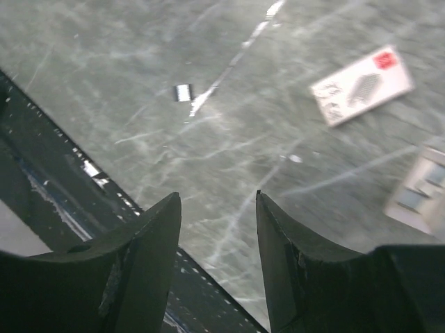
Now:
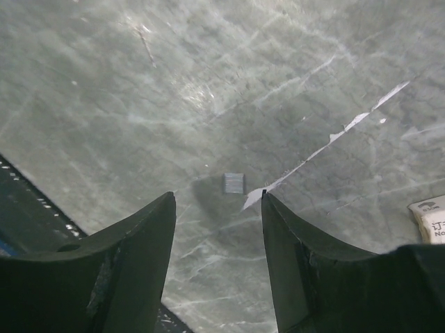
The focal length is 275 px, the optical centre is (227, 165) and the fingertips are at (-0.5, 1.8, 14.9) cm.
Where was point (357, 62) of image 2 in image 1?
out of view
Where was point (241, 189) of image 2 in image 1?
[188, 97]
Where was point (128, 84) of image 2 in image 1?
[109, 30]
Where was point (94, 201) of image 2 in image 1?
[91, 125]
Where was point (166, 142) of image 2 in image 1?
[136, 69]
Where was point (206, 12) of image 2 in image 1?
out of view
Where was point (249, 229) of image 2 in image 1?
[199, 130]
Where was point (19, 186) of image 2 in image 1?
[41, 121]
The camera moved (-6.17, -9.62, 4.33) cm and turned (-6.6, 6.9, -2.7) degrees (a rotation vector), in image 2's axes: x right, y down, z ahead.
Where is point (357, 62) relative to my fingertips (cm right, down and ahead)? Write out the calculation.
Same point in image 1: out of view, so can't triangulate
Depth by eye ~ 13.2 cm
Right of the camera = (x - centre x) * depth / focal length = (357 - 227) * 13.2 / 275 = 6.2 cm
Down from the camera = (y - centre y) * depth / focal length = (62 - 165) * 13.2 / 275 = -4.9 cm
Offset = (right, down, depth) - fingertips = (6.2, -4.9, 13.2) - (-0.5, 1.8, 14.9) = (6.7, -6.7, -1.7) cm
Between the fingers? no
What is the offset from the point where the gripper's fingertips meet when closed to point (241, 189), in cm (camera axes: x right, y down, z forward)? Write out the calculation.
Same point in image 1: (188, 97)
Lens distortion: small
Without the rotation = (188, 97) rotated by (6.6, -6.9, 2.7) degrees = (156, 57)
Disparity in y = 57 - 189 = -132 px
Pixels from centre = 57 - 165 = -108 px
Depth = (focal length * move down - pixels from centre * move ahead) / disparity = (275 * (-9.62) - (-108) * 4.33) / (-132) = (-2645.5 - (-467.64)) / (-132) = -2177.86 / (-132) = 16.5 cm
Right of the camera = (x - centre x) * depth / focal length = (241 - 227) * 16.5 / 275 = 0.8 cm
Down from the camera = (y - centre y) * depth / focal length = (189 - 165) * 16.5 / 275 = 1.4 cm
Offset = (right, down, depth) - fingertips = (0.8, 1.4, 16.5) - (-0.5, 1.8, 14.9) = (1.3, -0.4, 1.6) cm
Between the fingers? maybe
